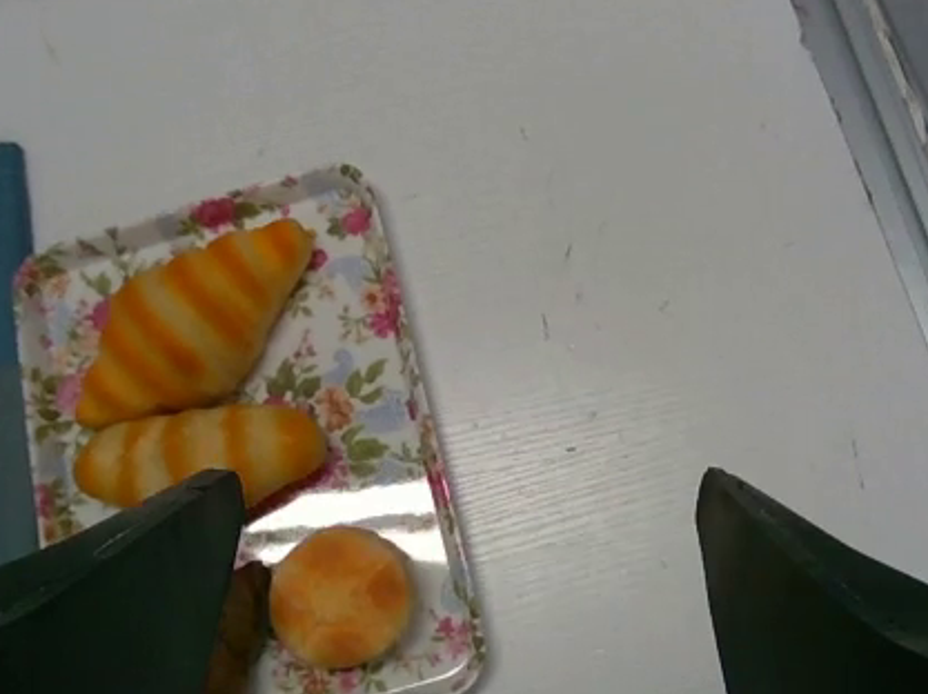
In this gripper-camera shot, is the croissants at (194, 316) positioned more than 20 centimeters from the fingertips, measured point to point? Yes.
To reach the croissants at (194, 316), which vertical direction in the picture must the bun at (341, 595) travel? up
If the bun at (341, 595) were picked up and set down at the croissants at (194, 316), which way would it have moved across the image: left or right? left
